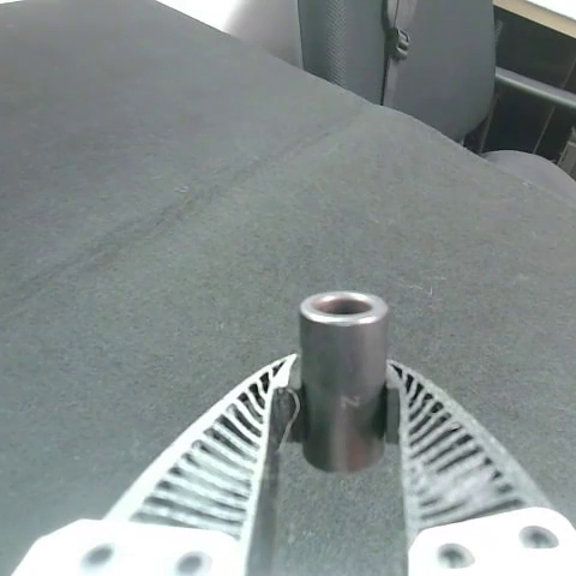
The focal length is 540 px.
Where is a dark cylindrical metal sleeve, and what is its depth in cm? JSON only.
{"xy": [343, 378], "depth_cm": 11.5}
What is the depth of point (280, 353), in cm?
29.7
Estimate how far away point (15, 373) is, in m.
0.260
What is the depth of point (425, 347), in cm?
31.7
